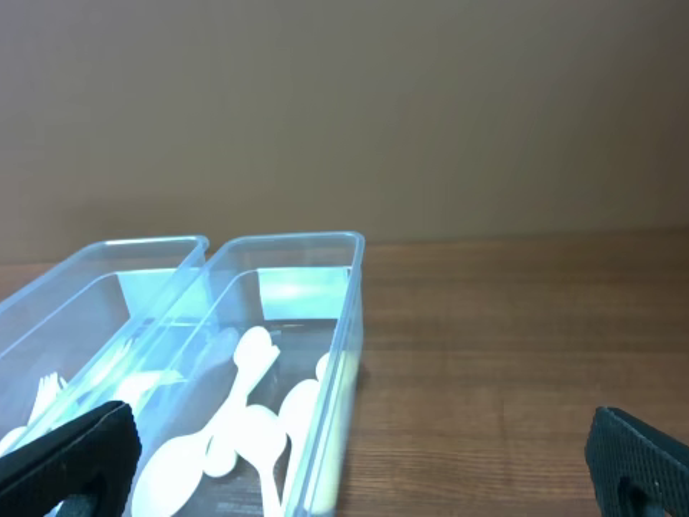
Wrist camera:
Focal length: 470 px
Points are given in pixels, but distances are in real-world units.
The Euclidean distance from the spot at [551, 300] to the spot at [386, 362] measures 19 centimetres.
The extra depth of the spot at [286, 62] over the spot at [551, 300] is 8 centimetres.
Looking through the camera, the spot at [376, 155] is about 59 centimetres away.
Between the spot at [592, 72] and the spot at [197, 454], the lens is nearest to the spot at [197, 454].
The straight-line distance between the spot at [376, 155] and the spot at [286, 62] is 15 centimetres.
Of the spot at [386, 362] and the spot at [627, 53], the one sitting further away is the spot at [627, 53].
